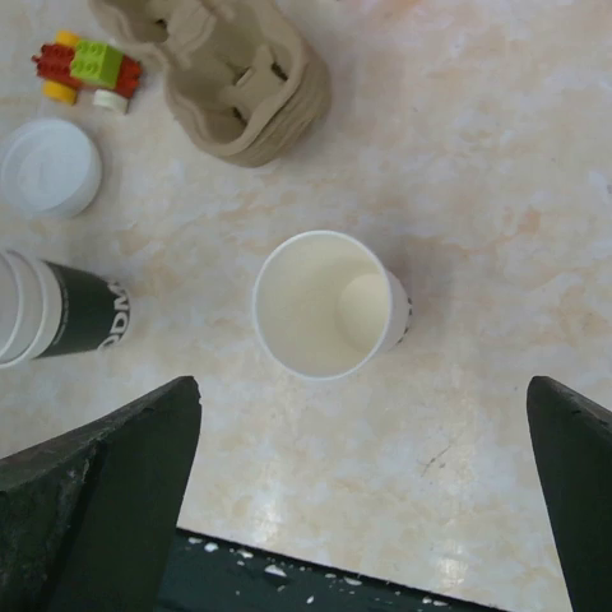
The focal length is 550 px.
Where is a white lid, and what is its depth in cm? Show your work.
Position in the image: (49, 156)
Endpoints: (46, 119), (46, 216)
Size in pixels = 216 - 119 = 97 px
True size ~ 9.1 cm
Depth = focal length * true size / size in pixels = 550 * 9.1 / 97 = 51.6 cm
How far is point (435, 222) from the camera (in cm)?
41.8
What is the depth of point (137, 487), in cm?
10.6
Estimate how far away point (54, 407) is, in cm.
51.7
